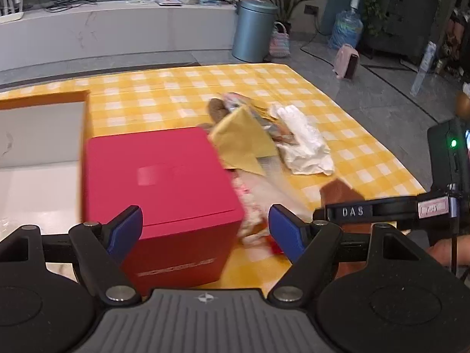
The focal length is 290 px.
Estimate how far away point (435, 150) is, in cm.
16.0
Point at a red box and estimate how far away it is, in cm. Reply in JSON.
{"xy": [173, 174], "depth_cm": 22.7}
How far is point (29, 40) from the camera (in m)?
1.335
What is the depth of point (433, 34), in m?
2.780
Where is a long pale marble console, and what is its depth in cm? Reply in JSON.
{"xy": [115, 27], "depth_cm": 150.9}
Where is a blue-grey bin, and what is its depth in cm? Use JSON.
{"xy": [256, 15], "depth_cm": 157.7}
